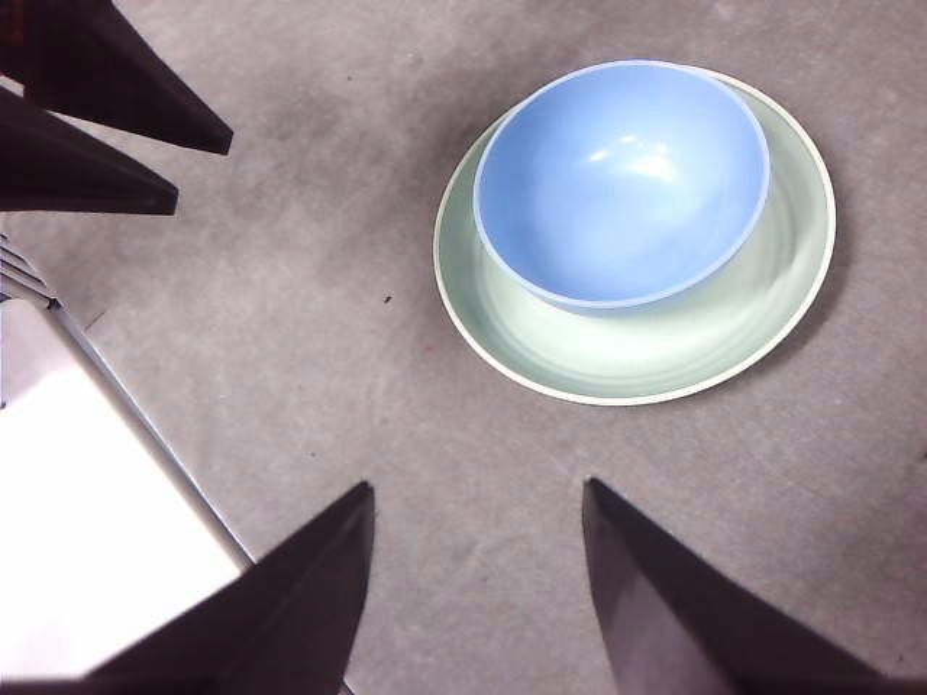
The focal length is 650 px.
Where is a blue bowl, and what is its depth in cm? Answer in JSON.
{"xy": [623, 181], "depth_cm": 36.1}
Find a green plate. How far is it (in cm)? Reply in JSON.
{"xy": [664, 351], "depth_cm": 32.5}
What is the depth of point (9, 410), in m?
0.429
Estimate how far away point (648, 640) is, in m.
0.088
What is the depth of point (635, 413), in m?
0.324
